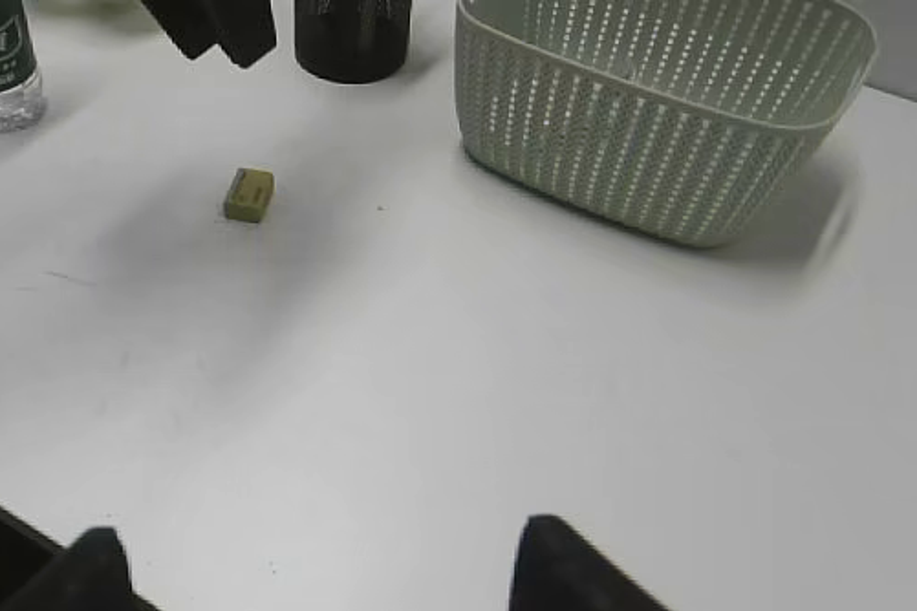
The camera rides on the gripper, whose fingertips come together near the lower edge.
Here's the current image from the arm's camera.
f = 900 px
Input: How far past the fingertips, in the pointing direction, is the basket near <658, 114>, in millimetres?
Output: It's 358 mm.
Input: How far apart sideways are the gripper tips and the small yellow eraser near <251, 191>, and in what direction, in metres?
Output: I'd say 0.035 m left.
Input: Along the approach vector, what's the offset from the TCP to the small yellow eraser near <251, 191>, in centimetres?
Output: Around 41.0 cm to go.
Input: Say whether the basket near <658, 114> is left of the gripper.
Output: no
